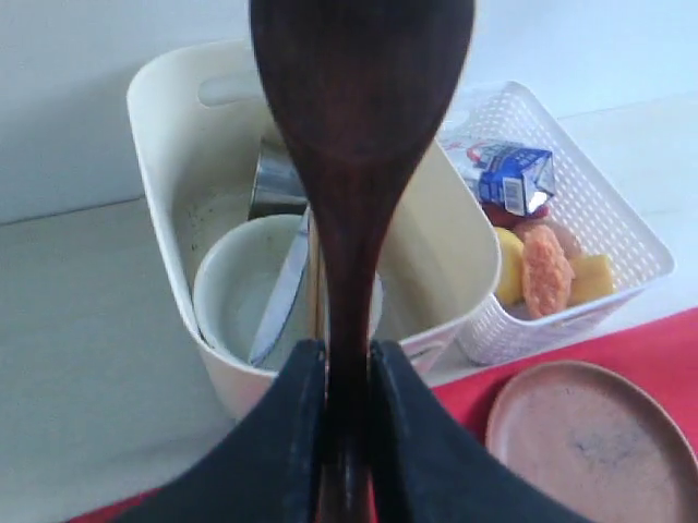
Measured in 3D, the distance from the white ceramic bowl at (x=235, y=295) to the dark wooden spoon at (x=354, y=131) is three hundred thirty-two millimetres.
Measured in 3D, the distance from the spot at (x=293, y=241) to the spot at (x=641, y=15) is four hundred three millimetres.
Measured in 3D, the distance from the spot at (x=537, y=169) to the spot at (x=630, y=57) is two hundred thirty-one millimetres.
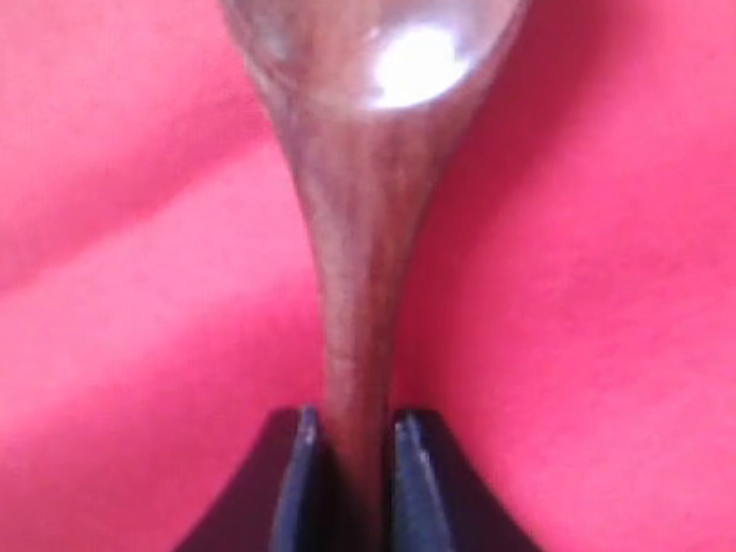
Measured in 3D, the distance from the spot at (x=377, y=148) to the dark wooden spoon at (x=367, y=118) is four millimetres.
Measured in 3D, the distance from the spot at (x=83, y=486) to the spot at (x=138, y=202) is forty-three millimetres.
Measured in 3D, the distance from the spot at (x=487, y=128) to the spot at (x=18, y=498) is eighty-six millimetres.
